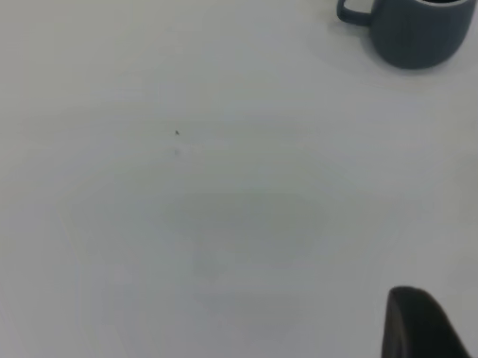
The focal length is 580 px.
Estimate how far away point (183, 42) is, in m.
0.611
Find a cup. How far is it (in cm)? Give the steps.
Location: (419, 24)
Edges: (337, 16), (472, 16)
Size in pixels = 472 − 337 = 135 px
Real size ≈ 13.3 cm
Depth = focal length × real size ÷ size in pixels = 580 × 13.3 ÷ 135 = 57.1 cm
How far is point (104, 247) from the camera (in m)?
0.507
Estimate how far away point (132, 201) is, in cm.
52.7
